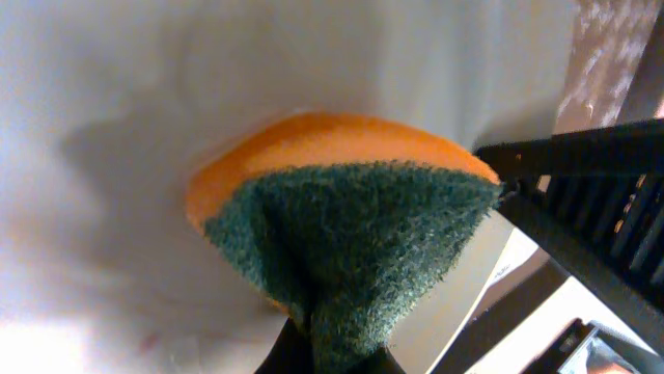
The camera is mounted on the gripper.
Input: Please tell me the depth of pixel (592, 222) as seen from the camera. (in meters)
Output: 0.093
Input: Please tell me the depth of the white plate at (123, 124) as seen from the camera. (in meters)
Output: 0.059
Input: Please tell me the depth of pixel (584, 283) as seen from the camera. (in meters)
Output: 0.096
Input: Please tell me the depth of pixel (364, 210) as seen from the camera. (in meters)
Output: 0.064
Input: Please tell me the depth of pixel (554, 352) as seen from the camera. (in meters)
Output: 0.388
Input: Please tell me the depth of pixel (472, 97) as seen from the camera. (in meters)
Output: 0.114
